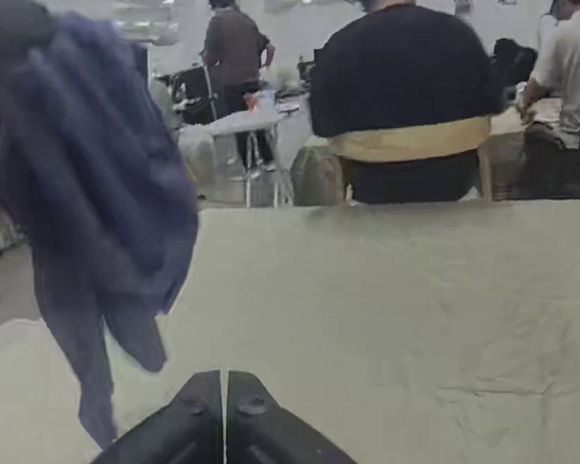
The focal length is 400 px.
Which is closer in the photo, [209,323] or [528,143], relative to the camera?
[209,323]

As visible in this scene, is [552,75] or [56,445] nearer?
[56,445]

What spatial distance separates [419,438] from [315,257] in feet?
1.830

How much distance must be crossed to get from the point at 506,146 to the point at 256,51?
2.304 m

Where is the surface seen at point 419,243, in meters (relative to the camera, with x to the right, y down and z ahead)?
(0.313, 0.031, 0.946)

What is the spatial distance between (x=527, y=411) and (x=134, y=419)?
1.828ft

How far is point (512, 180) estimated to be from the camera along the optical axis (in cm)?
174.5

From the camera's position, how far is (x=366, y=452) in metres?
0.451

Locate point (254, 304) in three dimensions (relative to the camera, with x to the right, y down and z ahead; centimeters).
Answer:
(-7.1, 14.8, 80.9)

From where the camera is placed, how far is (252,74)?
10.579 feet

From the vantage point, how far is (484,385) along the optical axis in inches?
20.10

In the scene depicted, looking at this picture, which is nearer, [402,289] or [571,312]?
[571,312]

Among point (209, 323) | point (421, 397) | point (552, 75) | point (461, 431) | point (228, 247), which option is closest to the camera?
point (461, 431)

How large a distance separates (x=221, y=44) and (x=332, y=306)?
296.7cm

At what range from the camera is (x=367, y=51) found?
1.057 metres

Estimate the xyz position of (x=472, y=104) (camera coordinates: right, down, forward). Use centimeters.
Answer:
(56.0, -37.1, 110.5)

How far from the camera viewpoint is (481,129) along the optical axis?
1142 mm

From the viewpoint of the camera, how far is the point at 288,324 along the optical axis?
729 mm

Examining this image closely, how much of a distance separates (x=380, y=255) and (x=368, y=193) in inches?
15.00

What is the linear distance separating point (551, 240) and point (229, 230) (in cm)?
89.1

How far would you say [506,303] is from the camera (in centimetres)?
66.5

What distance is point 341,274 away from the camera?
0.869 m

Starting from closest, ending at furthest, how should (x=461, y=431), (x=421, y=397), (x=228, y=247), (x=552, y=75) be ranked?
(x=461, y=431) → (x=421, y=397) → (x=228, y=247) → (x=552, y=75)
